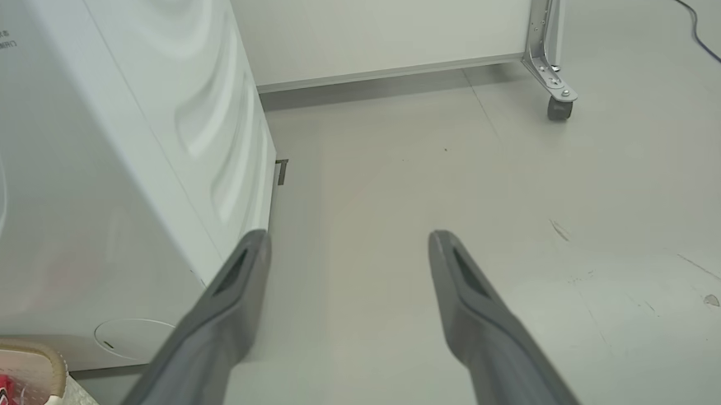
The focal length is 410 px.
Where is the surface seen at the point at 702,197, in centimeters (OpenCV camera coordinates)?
(49.4, -0.8, 60.0)

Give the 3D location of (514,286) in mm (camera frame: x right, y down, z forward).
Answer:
(195, 107, 524)

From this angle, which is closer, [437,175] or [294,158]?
[437,175]

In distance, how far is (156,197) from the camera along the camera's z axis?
287mm

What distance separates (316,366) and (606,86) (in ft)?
2.56

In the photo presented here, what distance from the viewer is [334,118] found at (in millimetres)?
840

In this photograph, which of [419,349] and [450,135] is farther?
[450,135]

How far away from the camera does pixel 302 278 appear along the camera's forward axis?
55.8cm

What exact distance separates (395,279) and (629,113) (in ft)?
1.84

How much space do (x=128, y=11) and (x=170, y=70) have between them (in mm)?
65

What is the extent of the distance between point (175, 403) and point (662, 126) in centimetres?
88.3

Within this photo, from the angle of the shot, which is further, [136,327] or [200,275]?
[136,327]

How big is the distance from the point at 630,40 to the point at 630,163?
476mm

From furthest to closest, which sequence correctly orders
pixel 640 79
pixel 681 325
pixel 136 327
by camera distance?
1. pixel 640 79
2. pixel 681 325
3. pixel 136 327

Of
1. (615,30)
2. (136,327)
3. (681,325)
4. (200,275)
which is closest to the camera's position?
(200,275)

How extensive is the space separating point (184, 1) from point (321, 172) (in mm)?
386

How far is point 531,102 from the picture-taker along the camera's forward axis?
81.7 cm

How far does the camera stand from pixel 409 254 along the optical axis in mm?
573

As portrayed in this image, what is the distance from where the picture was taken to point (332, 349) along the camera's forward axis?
480 mm

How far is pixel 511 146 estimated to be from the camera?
0.73m

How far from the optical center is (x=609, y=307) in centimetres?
49.0

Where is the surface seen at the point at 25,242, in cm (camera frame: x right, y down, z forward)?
(-26.0, 3.1, 29.3)

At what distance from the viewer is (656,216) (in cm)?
58.2
